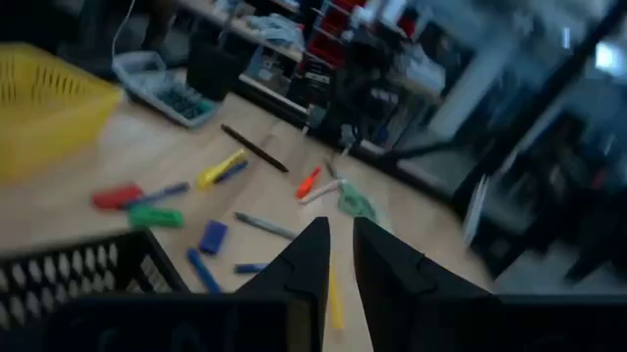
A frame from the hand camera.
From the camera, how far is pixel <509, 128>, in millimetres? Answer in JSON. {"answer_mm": 696}
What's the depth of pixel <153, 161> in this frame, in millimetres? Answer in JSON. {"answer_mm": 384}
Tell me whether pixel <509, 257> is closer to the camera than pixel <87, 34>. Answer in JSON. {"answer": true}
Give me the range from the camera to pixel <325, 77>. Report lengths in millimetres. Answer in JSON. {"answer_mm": 567}
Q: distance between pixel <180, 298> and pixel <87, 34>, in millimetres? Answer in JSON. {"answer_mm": 2441}
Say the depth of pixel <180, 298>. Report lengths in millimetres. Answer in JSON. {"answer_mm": 34}
